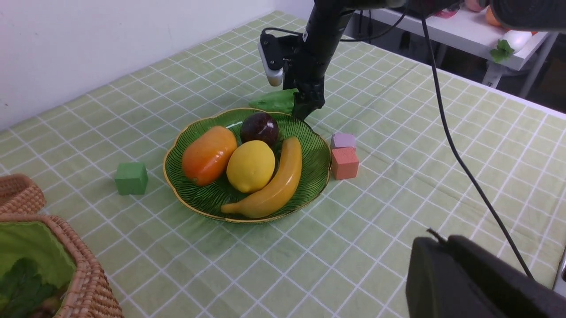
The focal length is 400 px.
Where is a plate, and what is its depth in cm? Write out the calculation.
Pixel: (203, 199)
Endpoints: (166, 154), (329, 178)
Size in the image = √((329 − 166)² + (178 − 154)²) = 165 px
Physical size ≈ 23.7 cm
Distance from the camera = focal length × physical size ÷ size in the image = 400 × 23.7 ÷ 165 = 57.5 cm
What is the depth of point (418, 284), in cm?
10.7
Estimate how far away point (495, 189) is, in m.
0.59
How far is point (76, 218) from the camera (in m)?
0.53
